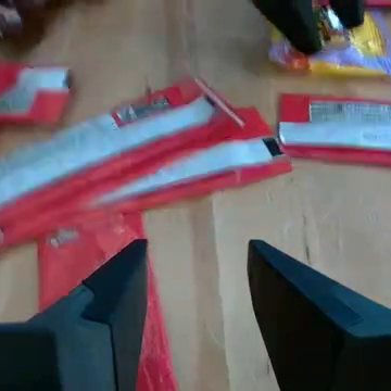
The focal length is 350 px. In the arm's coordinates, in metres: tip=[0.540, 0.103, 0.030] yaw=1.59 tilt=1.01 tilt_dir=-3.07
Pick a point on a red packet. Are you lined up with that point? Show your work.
Red packet: at (97, 163)
Where the gripper would land if lowered vertically: (206, 299)
Offset right in the picture ≈ -0.051 m
Offset up in the picture ≈ 0.068 m
Picture right, in the arm's axes = (cos(yaw), sin(yaw)) = (cos(1.59), sin(1.59)) = (-0.019, 1.000)
Picture up, in the arm's axes = (-sin(yaw), cos(yaw)) = (-1.000, -0.019)
Move = offset right · picture right + offset up · picture up = -0.051 · (-0.019, 1.000) + 0.068 · (-1.000, -0.019) = (-0.067, -0.052) m
New position = tip + move = (0.540, 0.103) + (-0.067, -0.052) = (0.473, 0.051) m
Distance to move = √((-0.067)² + (-0.052)²) = 0.085 m
Lined up (within 0.02 m)? 0.085 ≥ 0.02, so no
